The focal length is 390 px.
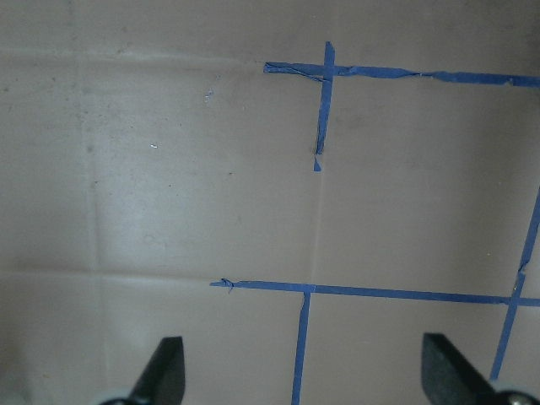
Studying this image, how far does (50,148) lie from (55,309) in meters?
0.199

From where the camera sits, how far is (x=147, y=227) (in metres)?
0.443

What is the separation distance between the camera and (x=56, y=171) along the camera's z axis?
1.401 feet

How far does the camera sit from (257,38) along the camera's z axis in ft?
1.257

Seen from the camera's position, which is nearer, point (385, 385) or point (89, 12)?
point (89, 12)

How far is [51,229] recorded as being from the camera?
0.447 meters

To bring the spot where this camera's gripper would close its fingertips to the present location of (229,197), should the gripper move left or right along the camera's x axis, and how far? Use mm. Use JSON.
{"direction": "left", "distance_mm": 58}

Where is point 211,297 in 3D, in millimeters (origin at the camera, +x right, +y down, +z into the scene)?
(-72, 113, 466)

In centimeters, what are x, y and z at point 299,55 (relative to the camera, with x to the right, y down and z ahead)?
(2.7, -14.5, 38.6)

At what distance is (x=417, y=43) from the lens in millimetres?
380

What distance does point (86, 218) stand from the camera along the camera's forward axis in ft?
1.449

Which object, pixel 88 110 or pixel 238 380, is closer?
pixel 88 110

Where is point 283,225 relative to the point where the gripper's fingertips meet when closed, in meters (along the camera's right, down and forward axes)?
(0.002, -0.032, 0.277)

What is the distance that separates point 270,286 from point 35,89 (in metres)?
0.328

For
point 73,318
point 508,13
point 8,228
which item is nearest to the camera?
point 508,13

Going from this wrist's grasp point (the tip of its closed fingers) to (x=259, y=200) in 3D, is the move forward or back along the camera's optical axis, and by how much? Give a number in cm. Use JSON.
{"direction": "forward", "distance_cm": 27.0}

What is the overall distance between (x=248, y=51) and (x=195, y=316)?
12.10 inches

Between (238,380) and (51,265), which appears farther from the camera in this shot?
(238,380)

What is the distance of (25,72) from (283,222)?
308mm

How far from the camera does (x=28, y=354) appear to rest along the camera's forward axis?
0.498 m

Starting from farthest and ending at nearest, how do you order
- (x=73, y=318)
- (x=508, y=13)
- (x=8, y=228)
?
(x=73, y=318) → (x=8, y=228) → (x=508, y=13)

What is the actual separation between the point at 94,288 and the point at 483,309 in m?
0.461

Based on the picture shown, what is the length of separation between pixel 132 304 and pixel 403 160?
1.161 ft

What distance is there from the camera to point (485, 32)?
376 millimetres

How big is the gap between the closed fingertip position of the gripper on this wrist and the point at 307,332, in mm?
332

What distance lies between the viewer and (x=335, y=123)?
40.4cm

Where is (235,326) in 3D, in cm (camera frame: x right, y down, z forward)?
(-4.4, 15.0, 47.6)
